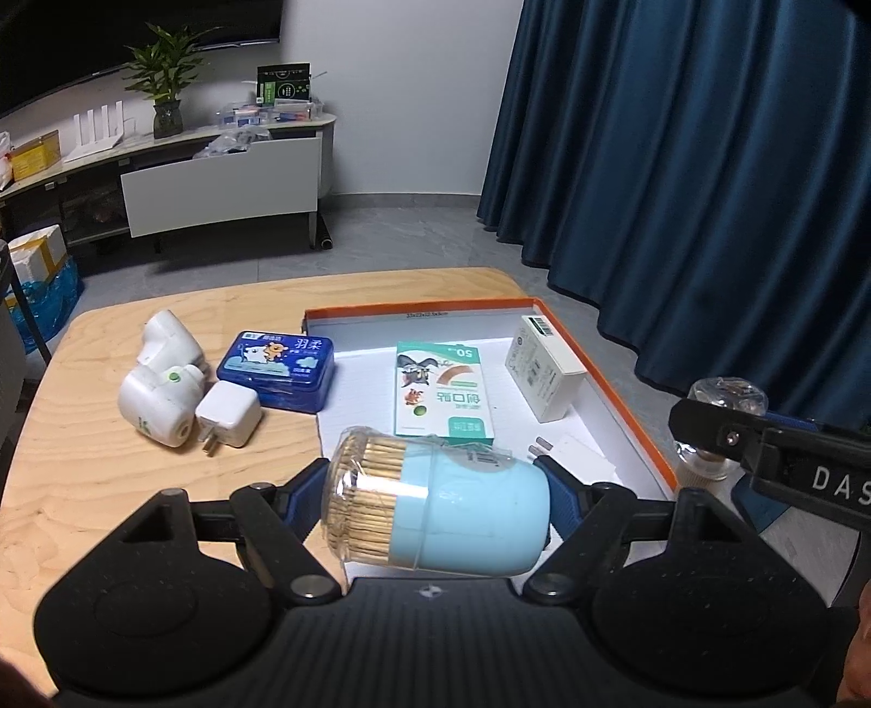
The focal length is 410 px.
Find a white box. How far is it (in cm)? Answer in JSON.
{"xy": [545, 367], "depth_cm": 31.8}
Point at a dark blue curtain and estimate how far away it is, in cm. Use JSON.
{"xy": [708, 163], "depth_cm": 71.2}
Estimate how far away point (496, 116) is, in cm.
144.7
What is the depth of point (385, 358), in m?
0.365
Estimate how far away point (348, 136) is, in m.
1.366
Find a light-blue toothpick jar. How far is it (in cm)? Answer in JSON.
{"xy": [436, 512], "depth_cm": 10.8}
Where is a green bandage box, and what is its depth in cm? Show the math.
Pixel: (444, 389)
Endpoints: (395, 390), (486, 394)
Size in the image = sqrt((486 - 395)**2 + (394 - 390)**2) = 91 px
Physical size ~ 6.8 cm
Depth = focal length * physical size / size in the image = 410 * 6.8 / 91 = 30.6 cm
